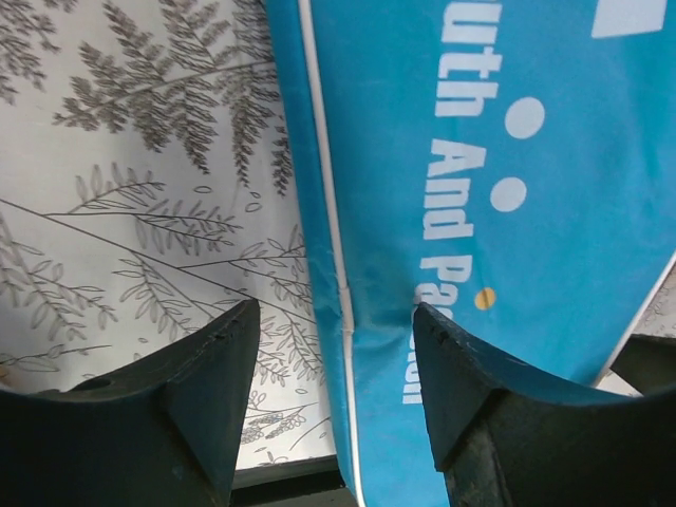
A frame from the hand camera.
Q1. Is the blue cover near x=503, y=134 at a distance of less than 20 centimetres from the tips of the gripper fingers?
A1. Yes.

